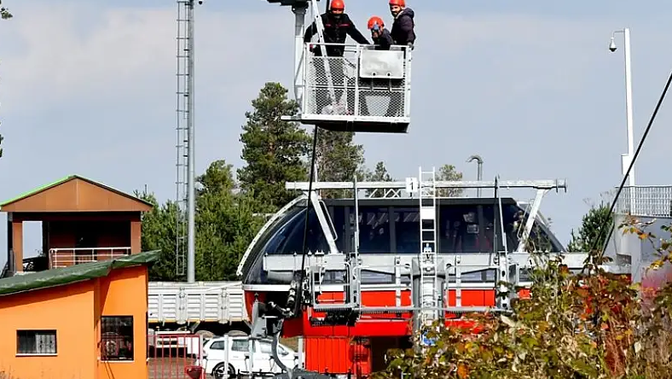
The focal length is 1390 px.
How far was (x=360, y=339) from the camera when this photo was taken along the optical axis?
2759cm

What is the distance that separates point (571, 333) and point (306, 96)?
683 centimetres

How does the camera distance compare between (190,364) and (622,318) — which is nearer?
(622,318)

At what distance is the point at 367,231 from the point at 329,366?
10.1ft

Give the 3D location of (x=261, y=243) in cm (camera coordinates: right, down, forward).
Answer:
(-174, 126, 3260)

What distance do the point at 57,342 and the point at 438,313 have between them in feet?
31.8

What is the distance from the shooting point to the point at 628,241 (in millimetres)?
33380

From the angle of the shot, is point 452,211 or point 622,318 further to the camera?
point 452,211

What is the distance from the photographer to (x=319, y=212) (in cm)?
2685

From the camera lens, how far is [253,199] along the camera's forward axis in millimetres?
79610

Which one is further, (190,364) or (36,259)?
(36,259)

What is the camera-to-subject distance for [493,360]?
11.0 m

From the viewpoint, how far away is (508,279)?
1957 cm

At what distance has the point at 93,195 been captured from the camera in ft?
159

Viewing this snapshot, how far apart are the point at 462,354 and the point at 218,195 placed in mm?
63497

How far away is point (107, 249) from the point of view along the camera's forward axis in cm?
5005

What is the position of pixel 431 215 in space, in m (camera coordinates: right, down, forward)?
(1.58, 0.43, 23.17)

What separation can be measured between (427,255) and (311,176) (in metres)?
2.40

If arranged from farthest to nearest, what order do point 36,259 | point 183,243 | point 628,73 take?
point 183,243 → point 36,259 → point 628,73

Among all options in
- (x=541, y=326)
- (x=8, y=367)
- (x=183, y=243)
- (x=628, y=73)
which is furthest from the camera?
(x=183, y=243)

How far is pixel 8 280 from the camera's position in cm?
2571

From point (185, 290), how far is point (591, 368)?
40.3m

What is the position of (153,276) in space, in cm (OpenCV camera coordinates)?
(-900, 426, 6899)
